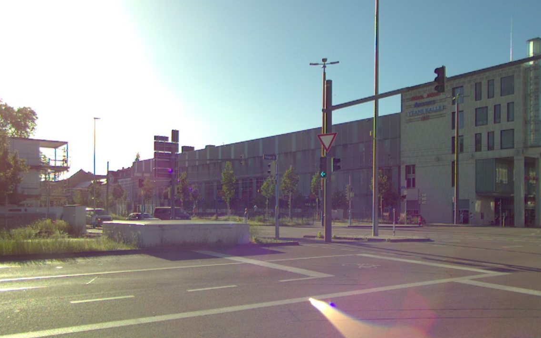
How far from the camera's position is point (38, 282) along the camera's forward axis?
24.4 ft

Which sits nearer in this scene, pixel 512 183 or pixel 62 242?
pixel 62 242

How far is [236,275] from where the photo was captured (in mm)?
8926

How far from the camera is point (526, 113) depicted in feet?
222

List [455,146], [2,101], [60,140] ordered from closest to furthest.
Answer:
[60,140], [2,101], [455,146]

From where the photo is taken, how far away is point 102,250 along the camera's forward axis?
12033 millimetres

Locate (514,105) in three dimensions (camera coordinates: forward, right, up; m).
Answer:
(68.23, 32.36, 7.92)

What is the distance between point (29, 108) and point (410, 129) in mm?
58836

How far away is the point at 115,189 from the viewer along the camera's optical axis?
75.9 metres

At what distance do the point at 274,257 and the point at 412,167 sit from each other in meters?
70.0

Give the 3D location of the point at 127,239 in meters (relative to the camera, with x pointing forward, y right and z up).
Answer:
(13.88, -4.41, -2.08)

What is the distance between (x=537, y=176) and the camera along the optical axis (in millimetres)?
70788

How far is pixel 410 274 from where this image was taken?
32.0 ft

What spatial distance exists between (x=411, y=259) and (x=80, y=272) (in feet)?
26.7

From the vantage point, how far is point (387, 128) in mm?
82338

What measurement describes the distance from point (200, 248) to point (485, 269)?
23.5 ft

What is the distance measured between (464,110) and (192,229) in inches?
2620

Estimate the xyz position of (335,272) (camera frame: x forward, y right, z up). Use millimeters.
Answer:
(9603, 1295, -2031)

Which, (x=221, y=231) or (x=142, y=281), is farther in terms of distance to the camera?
(x=221, y=231)

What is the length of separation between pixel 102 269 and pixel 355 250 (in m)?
7.72

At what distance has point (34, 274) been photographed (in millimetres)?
8208

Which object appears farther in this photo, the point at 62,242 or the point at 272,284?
the point at 62,242

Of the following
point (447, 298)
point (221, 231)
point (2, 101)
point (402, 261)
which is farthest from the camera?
point (2, 101)
